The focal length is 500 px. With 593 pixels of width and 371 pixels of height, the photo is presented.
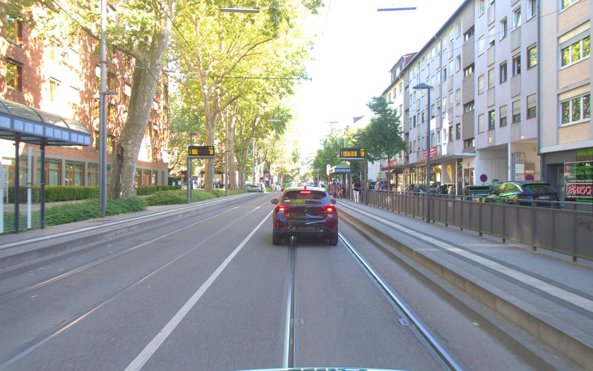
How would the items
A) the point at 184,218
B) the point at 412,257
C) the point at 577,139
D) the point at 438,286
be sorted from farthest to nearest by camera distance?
the point at 577,139 > the point at 184,218 > the point at 412,257 > the point at 438,286

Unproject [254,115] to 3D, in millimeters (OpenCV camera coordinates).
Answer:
(-6414, -8682, 67977)

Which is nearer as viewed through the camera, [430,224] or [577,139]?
[430,224]

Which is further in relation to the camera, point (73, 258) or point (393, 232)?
point (393, 232)

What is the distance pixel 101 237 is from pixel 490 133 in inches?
1168

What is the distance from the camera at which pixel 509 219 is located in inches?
437

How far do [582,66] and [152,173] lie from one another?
177 ft

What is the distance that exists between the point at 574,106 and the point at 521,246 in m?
20.9

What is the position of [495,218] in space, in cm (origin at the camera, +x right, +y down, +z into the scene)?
(460, 81, 1182)

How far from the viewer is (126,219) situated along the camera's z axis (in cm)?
1709

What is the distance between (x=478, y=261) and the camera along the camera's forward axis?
789 cm

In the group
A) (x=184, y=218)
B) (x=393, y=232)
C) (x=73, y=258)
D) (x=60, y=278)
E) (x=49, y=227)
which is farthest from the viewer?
(x=184, y=218)

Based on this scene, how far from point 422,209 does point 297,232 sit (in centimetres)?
796

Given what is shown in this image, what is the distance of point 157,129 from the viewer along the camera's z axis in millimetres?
68909

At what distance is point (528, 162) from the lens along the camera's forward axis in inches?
1254

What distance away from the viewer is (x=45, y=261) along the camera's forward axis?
30.4 ft

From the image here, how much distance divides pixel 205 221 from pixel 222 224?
183 centimetres

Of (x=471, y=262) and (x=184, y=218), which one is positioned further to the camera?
(x=184, y=218)

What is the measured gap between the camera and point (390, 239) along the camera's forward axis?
1195 cm

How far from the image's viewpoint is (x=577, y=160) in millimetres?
24386

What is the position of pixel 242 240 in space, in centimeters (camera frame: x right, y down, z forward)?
(-161, 150, 1367)

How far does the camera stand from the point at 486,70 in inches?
1420

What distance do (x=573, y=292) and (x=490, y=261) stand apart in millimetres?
2249
